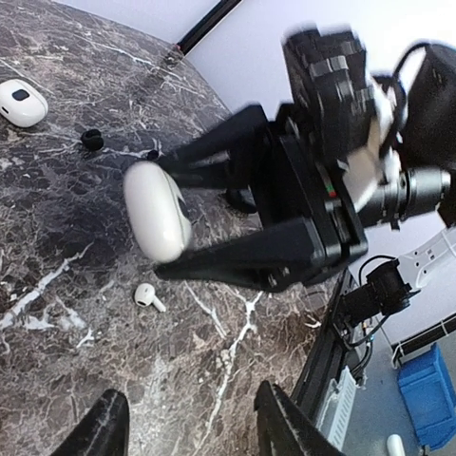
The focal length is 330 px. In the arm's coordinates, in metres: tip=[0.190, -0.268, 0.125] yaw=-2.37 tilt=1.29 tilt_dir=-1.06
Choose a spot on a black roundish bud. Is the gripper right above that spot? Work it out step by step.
Black roundish bud: pixel (91, 140)
Going straight down, the gripper lands at: (58, 428)
Offset right in the picture ≈ -0.037 m (as if seen from straight overhead; perspective puts the point's pixel right of the landing spot)
Offset up in the picture ≈ 0.253 m
Picture right, in the arm's axes = (cos(yaw), sin(yaw)) = (cos(-2.37), sin(-2.37)) = (-0.717, -0.697)
Picture up, in the arm's axes = (-sin(yaw), cos(yaw)) = (0.697, -0.717)
Move = offset right × picture right + offset up × picture up = -0.037 × (-0.717, -0.697) + 0.253 × (0.697, -0.717) = (0.203, -0.156) m
Goal = tip + move = (0.190, -0.268) + (0.203, -0.156) = (0.393, -0.424) m
Length of the move = √(0.203² + (-0.156)²) = 0.256 m
Lined up (within 0.02 m)? 0.256 ≥ 0.02, so no
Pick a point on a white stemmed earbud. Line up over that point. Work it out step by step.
White stemmed earbud: pixel (144, 297)
Going straight down, the gripper lands at: (58, 428)
Offset right in the picture ≈ 0.047 m
Offset up in the picture ≈ 0.110 m
Picture right, in the arm's axes = (cos(yaw), sin(yaw)) = (cos(-2.37), sin(-2.37)) = (-0.717, -0.697)
Picture up, in the arm's axes = (-sin(yaw), cos(yaw)) = (0.697, -0.717)
Move = offset right × picture right + offset up × picture up = 0.047 × (-0.717, -0.697) + 0.110 × (0.697, -0.717) = (0.043, -0.112) m
Goal = tip + move = (0.190, -0.268) + (0.043, -0.112) = (0.233, -0.380) m
Length of the move = √(0.043² + (-0.112)²) = 0.120 m
Lined up before the move (within 0.02 m)? 0.120 ≥ 0.02, so no
